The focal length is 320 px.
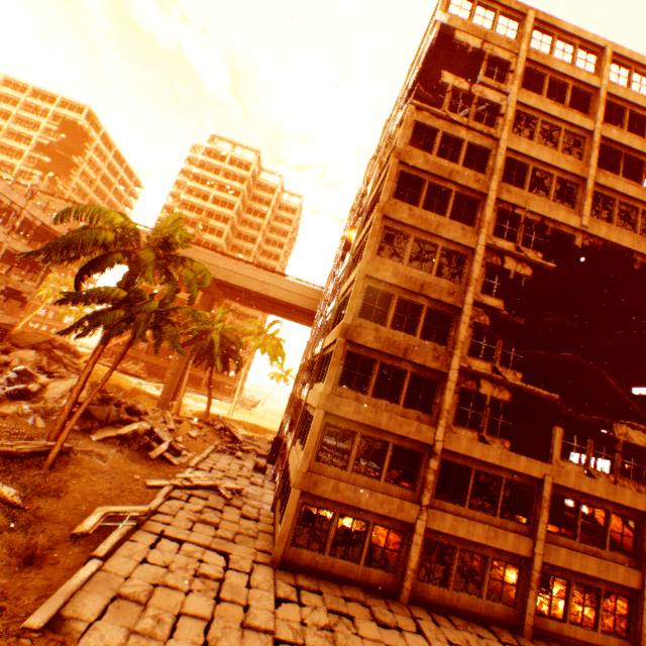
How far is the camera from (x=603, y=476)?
45.7 ft

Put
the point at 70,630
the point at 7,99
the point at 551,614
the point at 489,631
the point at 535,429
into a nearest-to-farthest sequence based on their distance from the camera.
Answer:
the point at 70,630
the point at 489,631
the point at 551,614
the point at 535,429
the point at 7,99

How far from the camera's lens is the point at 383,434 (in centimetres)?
1303

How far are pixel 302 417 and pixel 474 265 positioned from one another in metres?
11.4

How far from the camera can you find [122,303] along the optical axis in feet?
46.0

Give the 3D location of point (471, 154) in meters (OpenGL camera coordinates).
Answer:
(8.15, 9.19, -17.67)

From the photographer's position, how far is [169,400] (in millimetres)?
41781

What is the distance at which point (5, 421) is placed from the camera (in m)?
16.4

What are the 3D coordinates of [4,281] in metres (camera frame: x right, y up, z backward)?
(-26.13, 3.44, -26.50)

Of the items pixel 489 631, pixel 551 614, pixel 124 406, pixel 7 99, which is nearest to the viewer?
pixel 489 631

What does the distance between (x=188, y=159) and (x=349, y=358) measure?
67.7 m

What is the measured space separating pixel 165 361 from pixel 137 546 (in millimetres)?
49592

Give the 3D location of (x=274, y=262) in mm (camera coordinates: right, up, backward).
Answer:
(-10789, 13236, -71188)

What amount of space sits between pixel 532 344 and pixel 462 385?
625 inches

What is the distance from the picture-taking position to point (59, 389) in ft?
69.7

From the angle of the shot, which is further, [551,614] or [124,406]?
[124,406]

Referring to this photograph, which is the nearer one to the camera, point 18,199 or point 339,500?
point 339,500

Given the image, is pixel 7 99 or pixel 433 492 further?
pixel 7 99

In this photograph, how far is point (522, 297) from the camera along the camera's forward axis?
985 inches

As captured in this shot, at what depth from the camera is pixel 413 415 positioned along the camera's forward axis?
1334cm

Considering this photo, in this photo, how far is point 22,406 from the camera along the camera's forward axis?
60.5ft

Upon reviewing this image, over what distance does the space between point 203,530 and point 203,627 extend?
4.82 metres

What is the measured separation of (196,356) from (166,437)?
16.6 meters
